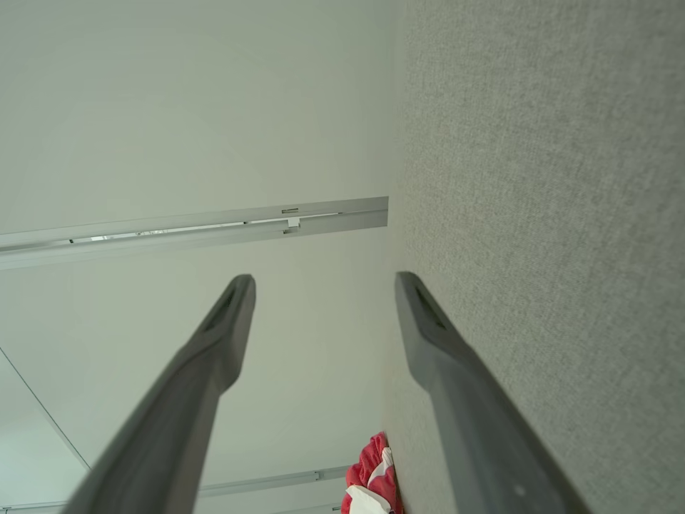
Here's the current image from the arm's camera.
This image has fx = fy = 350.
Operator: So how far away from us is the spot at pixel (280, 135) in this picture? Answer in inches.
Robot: approx. 25.8 in
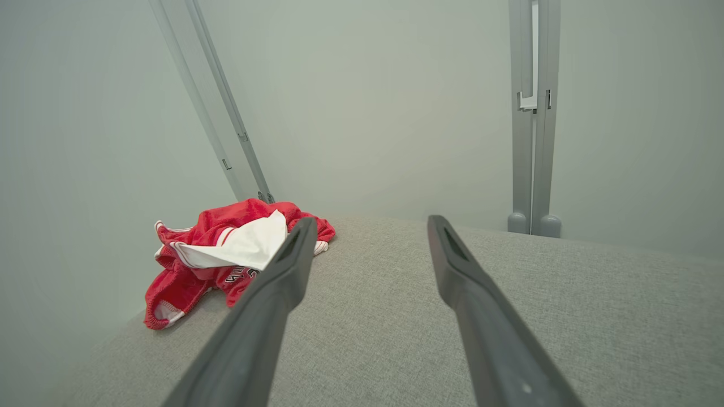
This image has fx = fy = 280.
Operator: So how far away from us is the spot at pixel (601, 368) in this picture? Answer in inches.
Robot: approx. 7.3 in
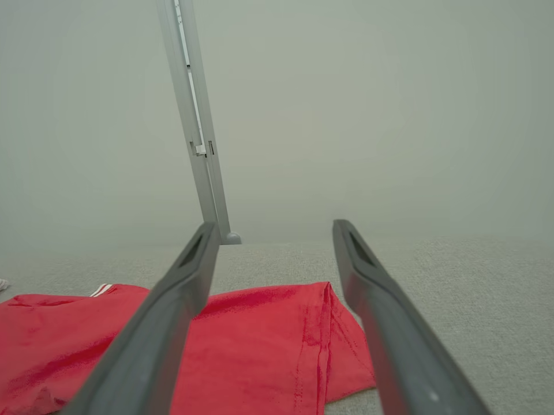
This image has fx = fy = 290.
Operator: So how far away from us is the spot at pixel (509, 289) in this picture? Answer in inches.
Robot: approx. 12.8 in
